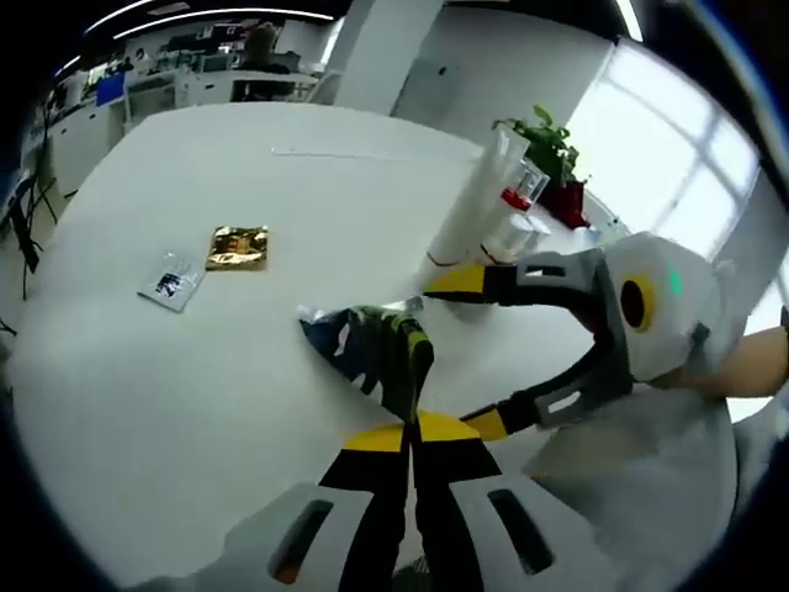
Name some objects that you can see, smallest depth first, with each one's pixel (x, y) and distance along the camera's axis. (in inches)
1. gold foil packet: [232, 248]; 9.0 in
2. white plastic tube: [460, 232]; 9.7 in
3. green potted plant: [549, 149]; 28.3 in

